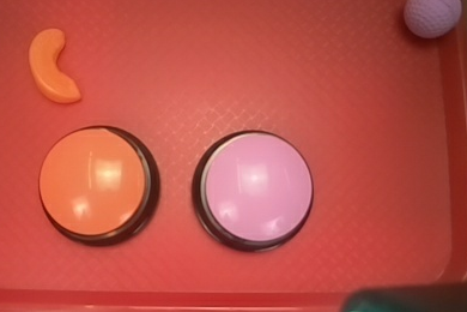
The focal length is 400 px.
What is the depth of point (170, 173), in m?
0.298
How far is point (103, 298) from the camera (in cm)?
28.7
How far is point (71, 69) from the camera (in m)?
0.302
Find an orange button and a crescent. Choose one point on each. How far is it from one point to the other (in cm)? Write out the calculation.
Orange button: at (96, 184), depth: about 26.6 cm
Crescent: at (53, 67), depth: about 29.1 cm
Offset in the image plane: about 9.7 cm
Depth offset = 29.1 - 26.6 = 2.5 cm
Distance = sqrt(offset in the image plane^2 + depth offset^2) = sqrt(9.7^2 + 2.5^2) = 10.0 cm
